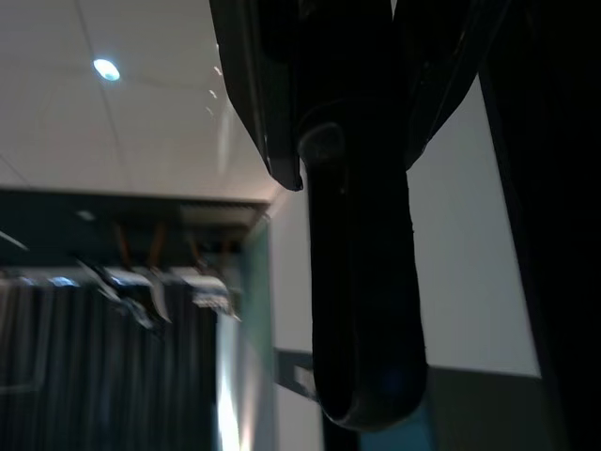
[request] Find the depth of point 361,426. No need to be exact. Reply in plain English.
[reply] It's roughly 71 mm from the lens.
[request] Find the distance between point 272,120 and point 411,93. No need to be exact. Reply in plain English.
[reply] Approximately 27 mm.
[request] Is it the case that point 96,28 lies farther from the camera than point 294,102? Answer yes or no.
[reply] yes
